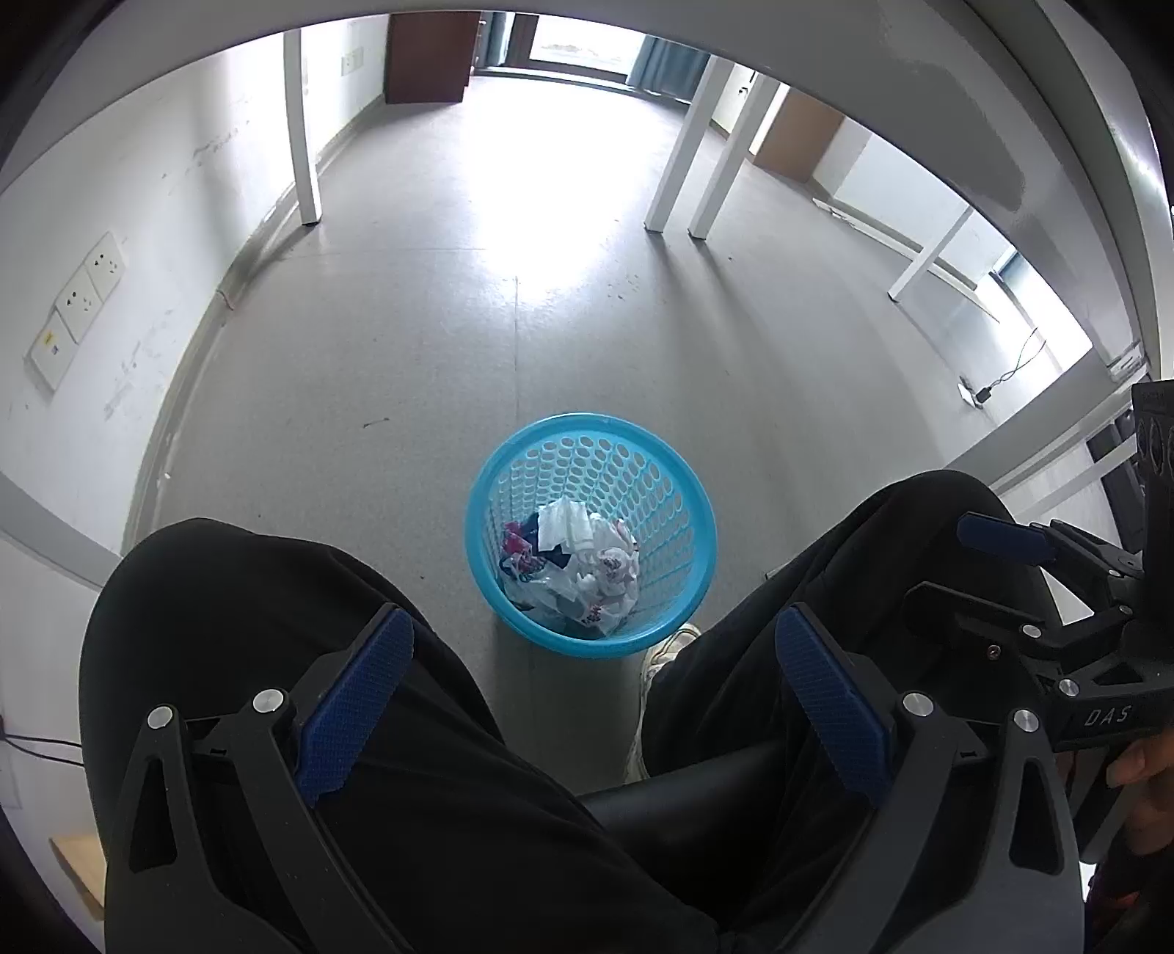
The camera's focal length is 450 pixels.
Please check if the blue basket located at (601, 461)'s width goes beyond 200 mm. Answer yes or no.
yes

